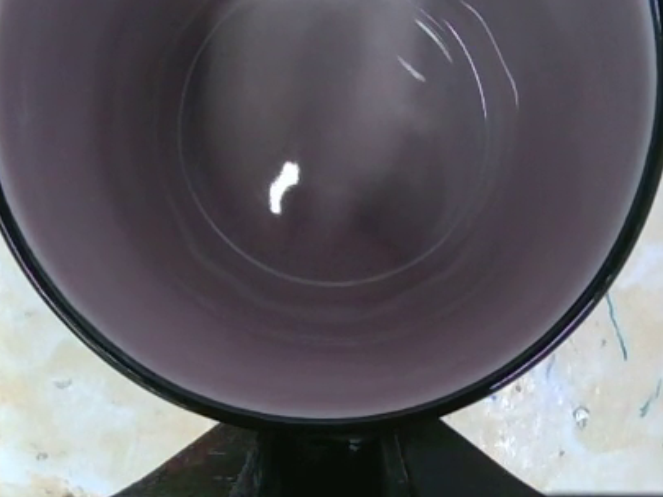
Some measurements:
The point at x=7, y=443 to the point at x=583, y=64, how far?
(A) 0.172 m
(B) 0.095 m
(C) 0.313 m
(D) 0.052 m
A
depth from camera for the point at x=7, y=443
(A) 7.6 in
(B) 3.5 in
A
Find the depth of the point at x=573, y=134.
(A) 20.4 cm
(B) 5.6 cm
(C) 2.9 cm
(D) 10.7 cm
D
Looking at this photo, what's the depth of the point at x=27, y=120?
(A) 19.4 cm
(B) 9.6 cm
B
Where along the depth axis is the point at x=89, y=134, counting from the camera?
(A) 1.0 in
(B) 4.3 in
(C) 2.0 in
B
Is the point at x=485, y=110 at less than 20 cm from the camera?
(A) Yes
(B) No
A
